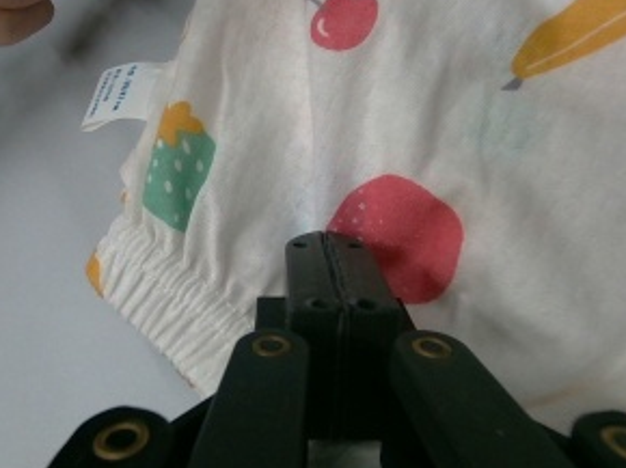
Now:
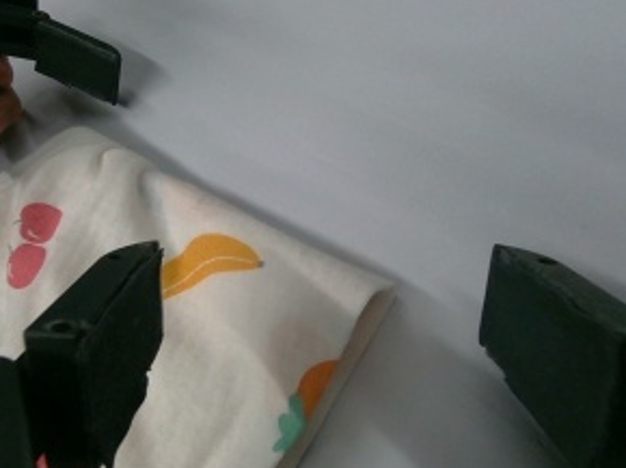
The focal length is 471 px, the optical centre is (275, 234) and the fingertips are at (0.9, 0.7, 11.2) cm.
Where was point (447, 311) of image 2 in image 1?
out of view
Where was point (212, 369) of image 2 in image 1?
out of view
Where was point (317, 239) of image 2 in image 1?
out of view
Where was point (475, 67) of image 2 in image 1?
out of view
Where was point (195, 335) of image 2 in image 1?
[621, 110]
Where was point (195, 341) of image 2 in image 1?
out of view
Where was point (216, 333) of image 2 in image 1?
out of view
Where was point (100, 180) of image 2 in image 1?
out of view
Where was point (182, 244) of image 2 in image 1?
out of view
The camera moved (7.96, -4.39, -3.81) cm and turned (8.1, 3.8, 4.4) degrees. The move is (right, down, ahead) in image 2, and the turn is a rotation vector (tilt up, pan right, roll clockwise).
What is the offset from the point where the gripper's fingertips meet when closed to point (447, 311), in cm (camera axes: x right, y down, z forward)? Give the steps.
In image 1: out of view, so can't triangulate
Depth ≈ 11.7 cm
Right of the camera = (x - centre x) · depth / focal length = (447 - 275) · 11.7 / 471 = 4.3 cm
Down from the camera = (y - centre y) · depth / focal length = (311 - 234) · 11.7 / 471 = 1.9 cm
Offset = (right, down, depth) - fingertips = (4.3, 1.9, 11.7) - (0.9, 0.7, 11.2) = (3.4, 1.2, 0.5) cm
Would the fingertips close on that exact spot? maybe
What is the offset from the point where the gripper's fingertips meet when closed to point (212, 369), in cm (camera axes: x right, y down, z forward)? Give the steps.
In image 1: out of view, so can't triangulate
Depth ≈ 12.9 cm
Right of the camera = (x - centre x) · depth / focal length = (212 - 275) · 12.9 / 471 = -1.7 cm
Down from the camera = (y - centre y) · depth / focal length = (369 - 234) · 12.9 / 471 = 3.7 cm
Offset = (right, down, depth) - fingertips = (-1.7, 3.7, 12.9) - (0.9, 0.7, 11.2) = (-2.6, 3.0, 1.7) cm
Would the fingertips close on that exact spot? no
